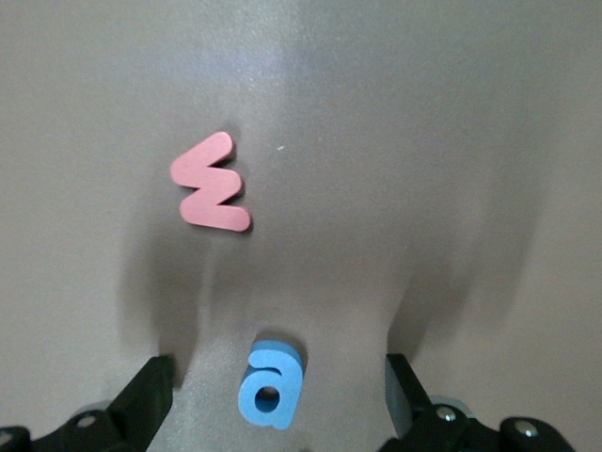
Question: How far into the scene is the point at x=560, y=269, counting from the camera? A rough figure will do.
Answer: Around 15 cm.

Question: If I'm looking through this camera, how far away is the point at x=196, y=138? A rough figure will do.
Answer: Somewhere near 14 cm.

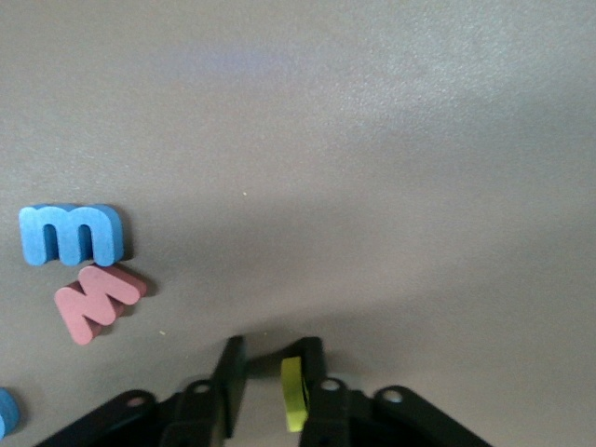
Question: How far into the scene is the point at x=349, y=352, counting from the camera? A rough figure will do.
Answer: Around 16 cm.

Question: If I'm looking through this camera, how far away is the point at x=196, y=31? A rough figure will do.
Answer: Somewhere near 13 cm.

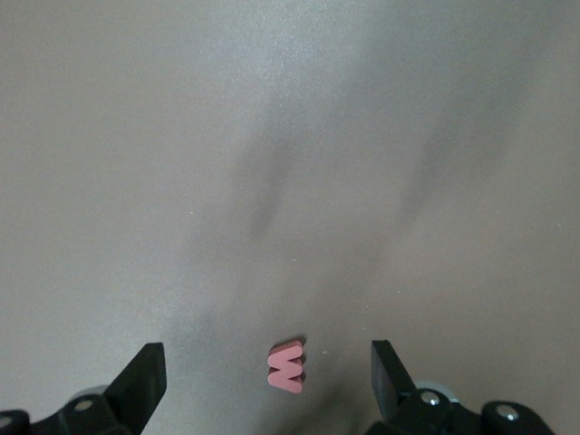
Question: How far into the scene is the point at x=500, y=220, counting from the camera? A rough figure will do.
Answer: Around 23 cm.

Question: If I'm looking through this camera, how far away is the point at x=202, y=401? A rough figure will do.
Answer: Somewhere near 25 cm.

